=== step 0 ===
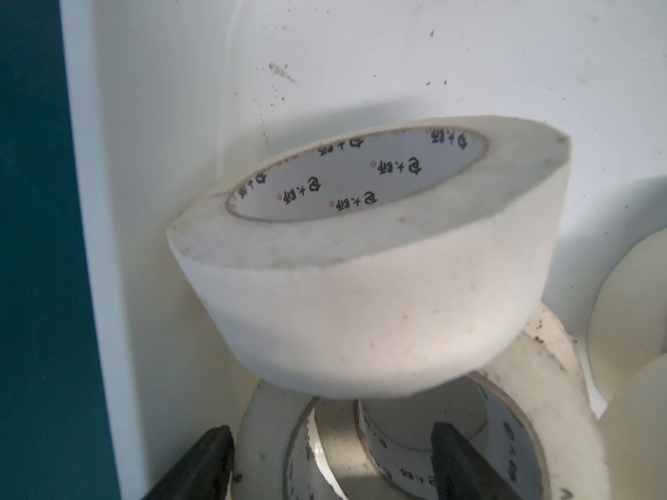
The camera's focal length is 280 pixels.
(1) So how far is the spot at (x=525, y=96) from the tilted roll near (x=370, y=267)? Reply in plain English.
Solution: Straight line: 15.5 cm.
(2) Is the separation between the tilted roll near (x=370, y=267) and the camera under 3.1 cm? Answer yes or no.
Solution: no
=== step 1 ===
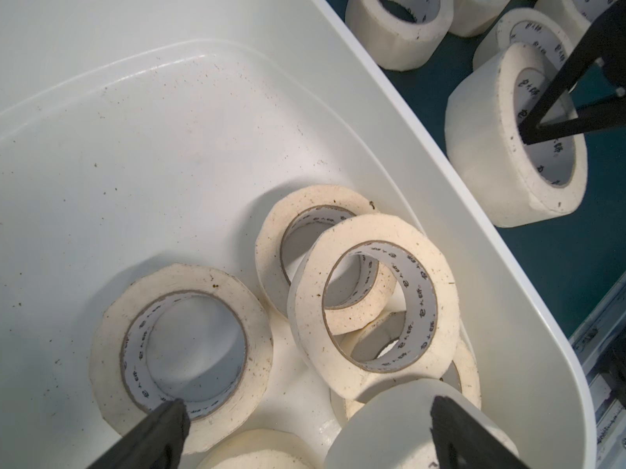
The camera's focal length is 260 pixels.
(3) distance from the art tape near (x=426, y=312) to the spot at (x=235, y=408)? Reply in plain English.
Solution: That's roughly 14.3 cm.
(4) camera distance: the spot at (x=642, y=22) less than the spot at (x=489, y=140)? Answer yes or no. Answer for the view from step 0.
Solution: no
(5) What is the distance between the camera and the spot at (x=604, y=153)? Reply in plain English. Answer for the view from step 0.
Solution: The depth is 14.4 cm.
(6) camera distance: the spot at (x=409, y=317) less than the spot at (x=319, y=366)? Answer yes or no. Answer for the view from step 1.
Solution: no
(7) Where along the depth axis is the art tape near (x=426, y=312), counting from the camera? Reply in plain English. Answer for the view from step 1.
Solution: Estimated at 18.3 cm.
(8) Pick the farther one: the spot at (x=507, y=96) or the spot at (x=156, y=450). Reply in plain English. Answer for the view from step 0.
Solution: The spot at (x=507, y=96) is more distant.
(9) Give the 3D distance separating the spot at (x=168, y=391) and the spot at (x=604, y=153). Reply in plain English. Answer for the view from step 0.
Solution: My estimate is 21.6 cm.
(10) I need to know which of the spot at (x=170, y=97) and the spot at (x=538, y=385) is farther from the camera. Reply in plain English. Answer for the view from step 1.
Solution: The farther one is the spot at (x=170, y=97).
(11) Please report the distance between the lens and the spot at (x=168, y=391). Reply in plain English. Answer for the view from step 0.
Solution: 8.4 cm from the camera.
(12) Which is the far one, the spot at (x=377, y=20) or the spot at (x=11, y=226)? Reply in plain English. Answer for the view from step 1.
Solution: The more distant is the spot at (x=377, y=20).
